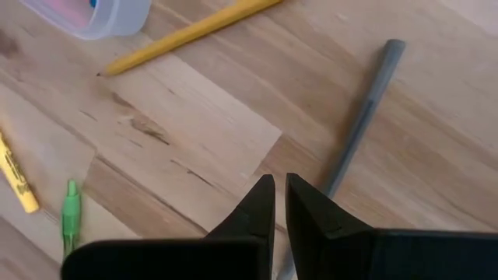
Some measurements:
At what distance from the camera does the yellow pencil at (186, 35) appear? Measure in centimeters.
13.9 cm

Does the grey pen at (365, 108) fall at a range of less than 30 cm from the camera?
Yes

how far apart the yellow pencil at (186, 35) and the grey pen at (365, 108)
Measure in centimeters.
10.3 cm

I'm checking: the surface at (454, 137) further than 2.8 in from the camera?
Yes

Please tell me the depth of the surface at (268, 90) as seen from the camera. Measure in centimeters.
13.7 cm

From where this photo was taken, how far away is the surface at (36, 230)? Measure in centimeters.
22.5 cm

